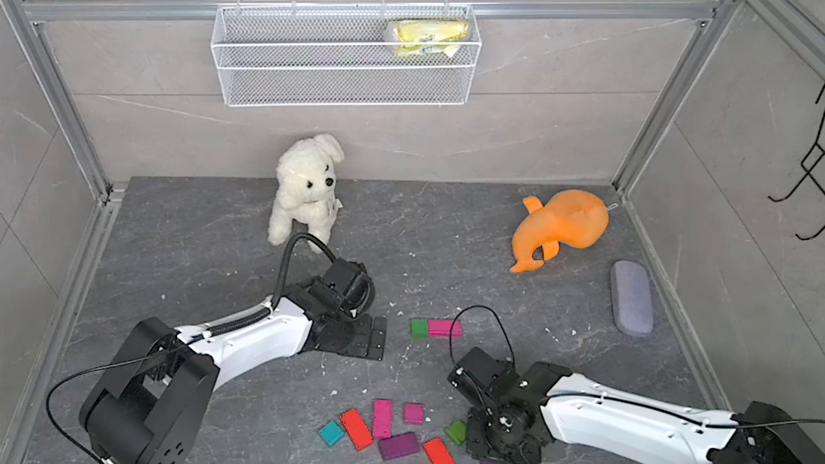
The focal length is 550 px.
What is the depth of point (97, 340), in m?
0.994
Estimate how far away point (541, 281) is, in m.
1.072
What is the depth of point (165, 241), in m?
1.138
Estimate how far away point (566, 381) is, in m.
0.615
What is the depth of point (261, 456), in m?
0.861
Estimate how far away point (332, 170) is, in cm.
102.2
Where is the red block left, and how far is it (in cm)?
(361, 435), 87.4 cm
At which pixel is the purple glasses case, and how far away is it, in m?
(631, 285), 1.029 m
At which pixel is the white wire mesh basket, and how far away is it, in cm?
(382, 55), 91.1 cm
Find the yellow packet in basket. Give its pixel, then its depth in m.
(447, 37), 0.865 m
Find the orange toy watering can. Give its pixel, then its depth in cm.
(575, 218), 107.4 cm
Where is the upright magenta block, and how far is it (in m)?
(381, 408), 0.902 m
